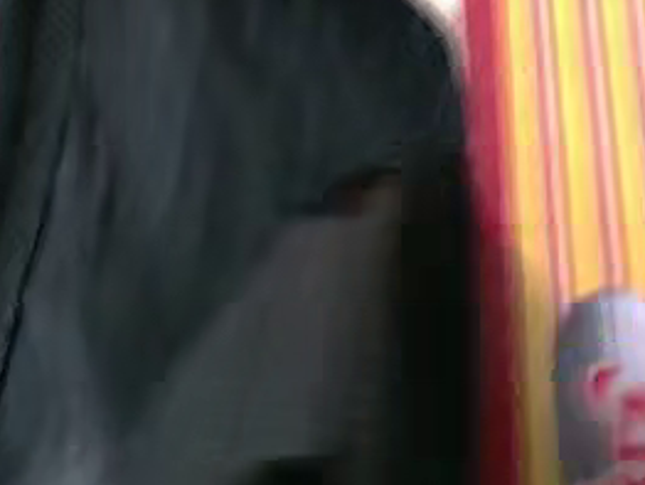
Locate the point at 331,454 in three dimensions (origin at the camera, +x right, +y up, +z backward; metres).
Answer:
(0.001, -0.013, -0.063)

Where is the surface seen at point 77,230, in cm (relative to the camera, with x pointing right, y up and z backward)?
(-2.9, 0.2, -12.5)

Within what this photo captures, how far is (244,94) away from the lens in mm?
126

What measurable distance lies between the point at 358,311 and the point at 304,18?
59 millimetres

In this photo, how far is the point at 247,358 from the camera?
0.069 metres

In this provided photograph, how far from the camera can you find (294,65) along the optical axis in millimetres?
120

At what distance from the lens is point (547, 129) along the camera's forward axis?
84 mm

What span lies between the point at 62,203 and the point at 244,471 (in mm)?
72

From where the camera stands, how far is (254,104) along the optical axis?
0.125m

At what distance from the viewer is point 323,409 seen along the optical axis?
65 millimetres

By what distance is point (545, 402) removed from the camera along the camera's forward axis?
77mm

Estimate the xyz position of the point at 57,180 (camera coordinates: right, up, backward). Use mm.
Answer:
(-33, 8, -128)

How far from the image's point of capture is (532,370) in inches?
3.06

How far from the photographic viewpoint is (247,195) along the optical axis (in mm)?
123

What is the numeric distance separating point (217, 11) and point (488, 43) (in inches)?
1.95
